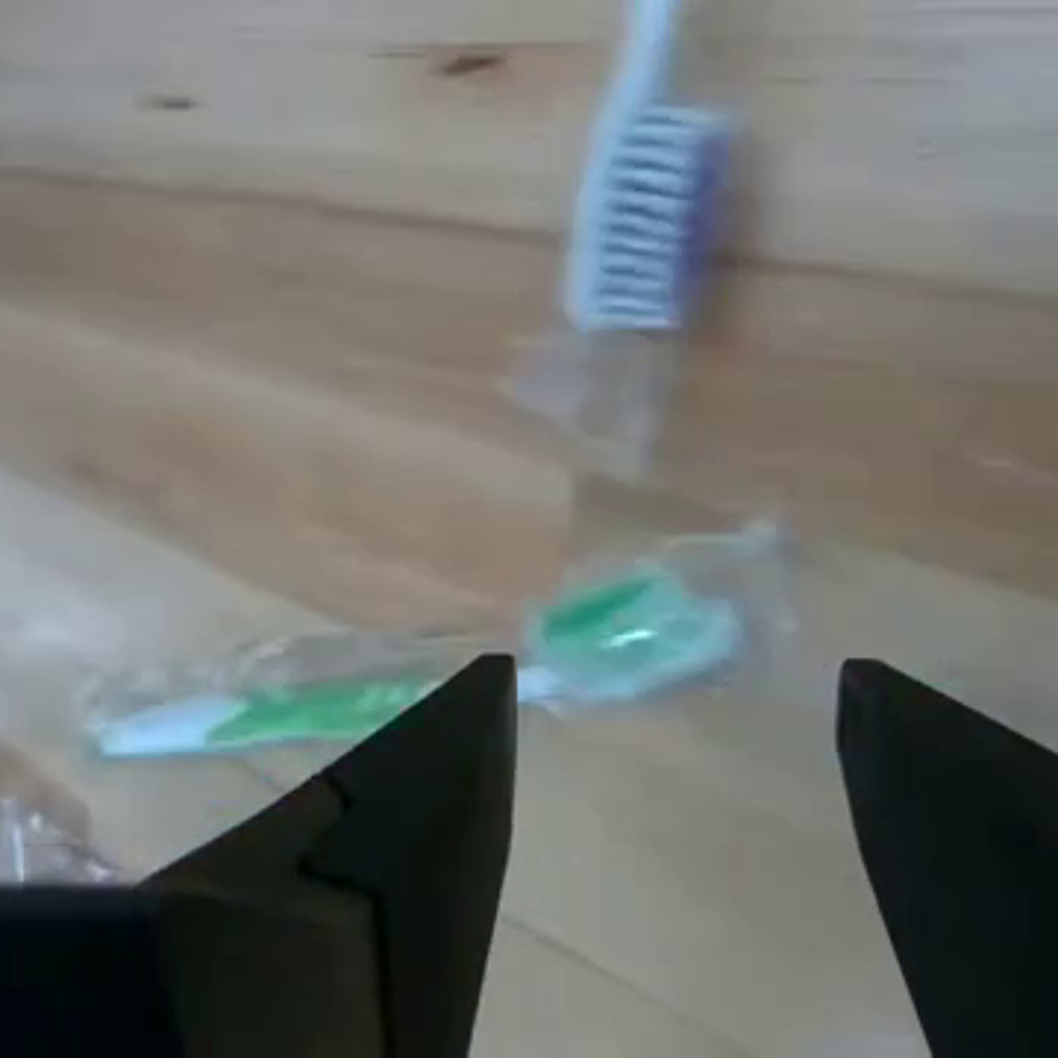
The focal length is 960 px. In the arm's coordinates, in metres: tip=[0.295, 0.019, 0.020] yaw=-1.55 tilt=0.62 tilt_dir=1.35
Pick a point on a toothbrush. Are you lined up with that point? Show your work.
Toothbrush: at (662, 145)
Spot straight below the gripper: (791, 625)
Offset right in the picture ≈ -0.019 m
Offset up in the picture ≈ 0.064 m
Picture right, in the arm's axes = (cos(yaw), sin(yaw)) = (cos(-1.55), sin(-1.55)) = (0.021, -1.000)
Picture up, in the arm's axes = (-sin(yaw), cos(yaw)) = (1.000, 0.021)
Move = offset right × picture right + offset up × picture up = -0.019 × (0.021, -1.000) + 0.064 × (1.000, 0.021) = (0.064, 0.020) m
Goal = tip + move = (0.295, 0.019) + (0.064, 0.020) = (0.359, 0.039) m
Distance to move = √(0.064² + 0.020²) = 0.067 m
Lined up (within 0.02 m)? 0.067 ≥ 0.02, so no
